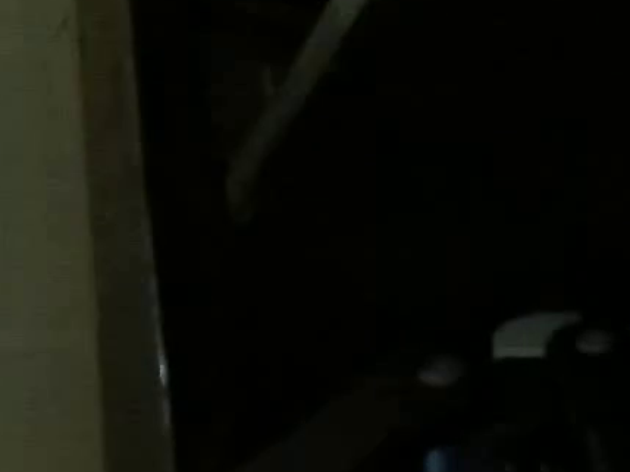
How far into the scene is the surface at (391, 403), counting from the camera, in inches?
4.5
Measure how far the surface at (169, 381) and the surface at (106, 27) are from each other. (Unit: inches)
2.5
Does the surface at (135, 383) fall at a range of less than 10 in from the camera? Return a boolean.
true
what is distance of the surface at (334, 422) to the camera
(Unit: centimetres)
11.3
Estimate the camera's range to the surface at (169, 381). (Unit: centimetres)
15.0
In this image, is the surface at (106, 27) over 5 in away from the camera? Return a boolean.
true
